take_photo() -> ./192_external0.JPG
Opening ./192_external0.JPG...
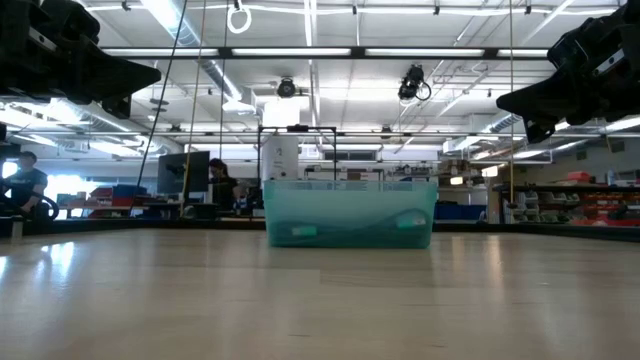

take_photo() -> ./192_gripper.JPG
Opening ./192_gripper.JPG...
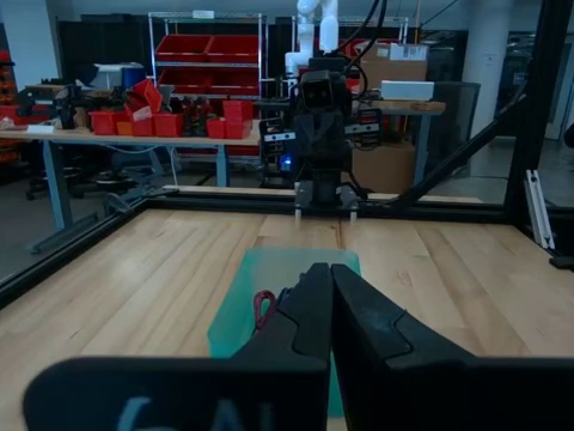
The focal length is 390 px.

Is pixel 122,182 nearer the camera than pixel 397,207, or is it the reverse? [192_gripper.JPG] pixel 397,207
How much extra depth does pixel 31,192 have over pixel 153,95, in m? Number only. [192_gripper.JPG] 1.32
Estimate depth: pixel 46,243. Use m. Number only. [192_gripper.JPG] 2.72
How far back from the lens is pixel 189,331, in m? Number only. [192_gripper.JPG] 0.41
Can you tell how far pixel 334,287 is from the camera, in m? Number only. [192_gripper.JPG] 0.09
